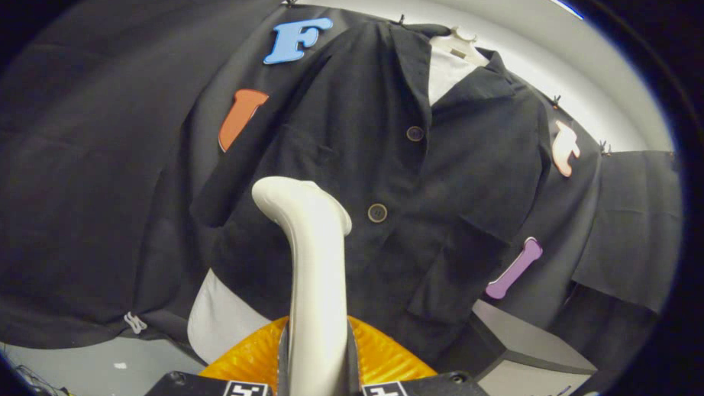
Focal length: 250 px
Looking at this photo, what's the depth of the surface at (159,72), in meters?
0.486 m
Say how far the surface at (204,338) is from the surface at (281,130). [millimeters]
351 mm
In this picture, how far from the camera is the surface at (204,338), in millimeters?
242 mm
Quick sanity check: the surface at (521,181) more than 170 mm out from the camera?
yep
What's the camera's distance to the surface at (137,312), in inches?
30.0 in
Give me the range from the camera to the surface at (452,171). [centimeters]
29.4 cm
